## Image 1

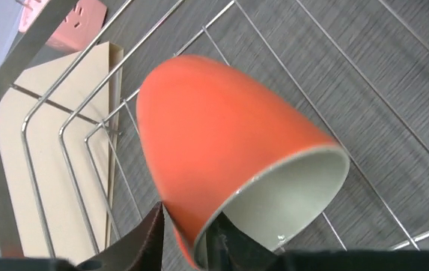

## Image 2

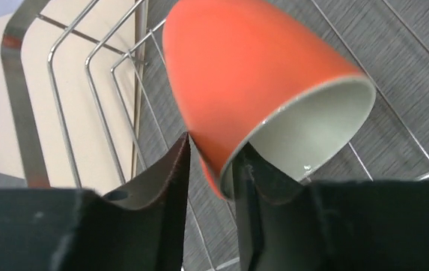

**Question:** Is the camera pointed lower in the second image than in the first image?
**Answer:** yes

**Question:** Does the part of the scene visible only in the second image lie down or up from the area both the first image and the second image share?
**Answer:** down

